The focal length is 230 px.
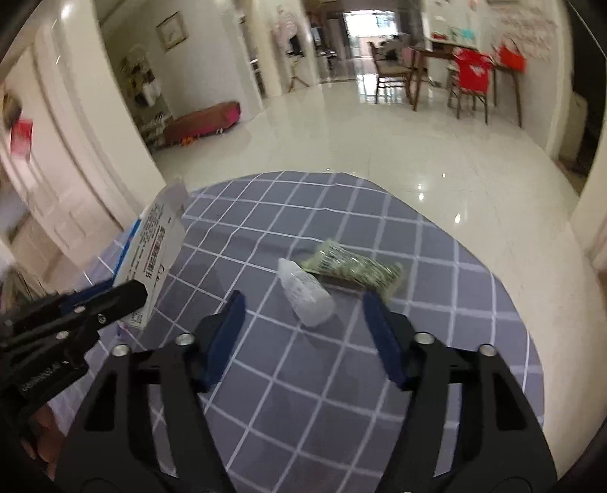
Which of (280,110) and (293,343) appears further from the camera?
(280,110)

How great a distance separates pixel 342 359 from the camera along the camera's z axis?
5.62 inches

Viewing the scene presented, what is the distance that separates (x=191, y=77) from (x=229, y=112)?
0.973 meters

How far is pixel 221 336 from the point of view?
0.084 meters

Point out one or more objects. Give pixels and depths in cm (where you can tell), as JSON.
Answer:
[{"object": "crumpled green wrapper", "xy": [356, 267], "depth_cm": 18.1}, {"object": "small white dropper bottle", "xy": [305, 289]}, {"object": "grey checked cloth", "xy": [303, 379], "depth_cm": 13.9}]

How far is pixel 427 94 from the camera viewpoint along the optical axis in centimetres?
242.5

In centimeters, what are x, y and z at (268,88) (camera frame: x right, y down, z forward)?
(-57.9, -252.6, 327.6)

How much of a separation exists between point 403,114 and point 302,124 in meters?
1.087

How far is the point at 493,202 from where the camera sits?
103.7 centimetres

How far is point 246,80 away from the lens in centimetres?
252.0

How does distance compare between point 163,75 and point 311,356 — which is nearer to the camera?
point 311,356

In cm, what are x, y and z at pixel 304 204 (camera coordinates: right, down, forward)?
(0.2, -4.0, 26.1)

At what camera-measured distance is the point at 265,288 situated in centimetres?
20.0

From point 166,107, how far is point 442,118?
3802 mm

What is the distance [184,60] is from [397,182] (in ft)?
10.653

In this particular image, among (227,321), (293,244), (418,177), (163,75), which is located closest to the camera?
(227,321)

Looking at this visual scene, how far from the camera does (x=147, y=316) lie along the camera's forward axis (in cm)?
14.2

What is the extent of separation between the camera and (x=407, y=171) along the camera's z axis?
137.4 cm
